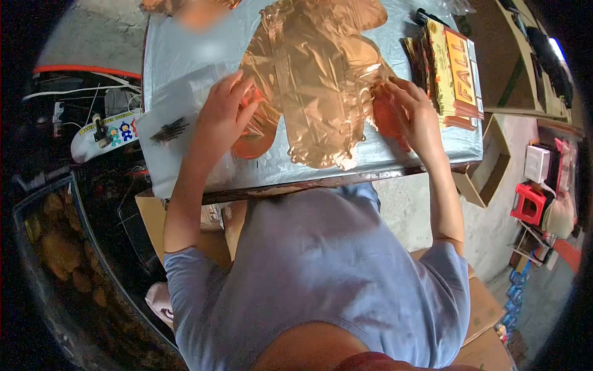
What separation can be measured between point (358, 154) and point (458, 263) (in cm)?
28.3

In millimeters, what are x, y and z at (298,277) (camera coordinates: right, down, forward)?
(-4, 112, 206)

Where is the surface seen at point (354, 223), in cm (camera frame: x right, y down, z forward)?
(7.5, 5.6, 25.9)

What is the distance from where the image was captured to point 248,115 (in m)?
0.276

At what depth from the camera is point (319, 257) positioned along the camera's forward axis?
0.221 meters

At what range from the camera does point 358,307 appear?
16.3cm

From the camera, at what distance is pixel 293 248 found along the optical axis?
23.9 cm

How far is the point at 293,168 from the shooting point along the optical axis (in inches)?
14.72

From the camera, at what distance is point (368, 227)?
24.7cm

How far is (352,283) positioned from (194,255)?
0.827 feet

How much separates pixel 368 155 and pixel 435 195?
15.5 centimetres

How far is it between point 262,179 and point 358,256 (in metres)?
0.246

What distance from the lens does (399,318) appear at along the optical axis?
0.483ft

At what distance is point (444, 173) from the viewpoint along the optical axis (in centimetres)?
25.5

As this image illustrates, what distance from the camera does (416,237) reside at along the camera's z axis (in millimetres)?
1221

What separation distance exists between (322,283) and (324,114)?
288mm

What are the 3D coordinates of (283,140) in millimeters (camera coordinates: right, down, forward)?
(-35, -84, 361)
